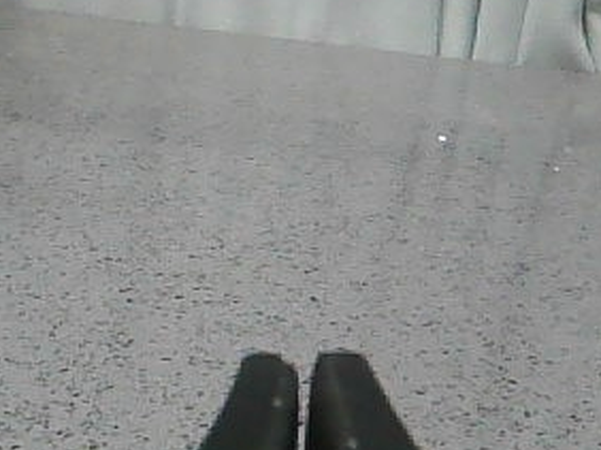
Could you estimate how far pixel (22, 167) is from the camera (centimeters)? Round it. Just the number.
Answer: 47
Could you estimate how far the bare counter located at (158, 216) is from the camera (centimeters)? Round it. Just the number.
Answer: 44
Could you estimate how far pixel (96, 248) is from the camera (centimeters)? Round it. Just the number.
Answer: 41
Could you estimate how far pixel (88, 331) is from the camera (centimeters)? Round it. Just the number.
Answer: 35
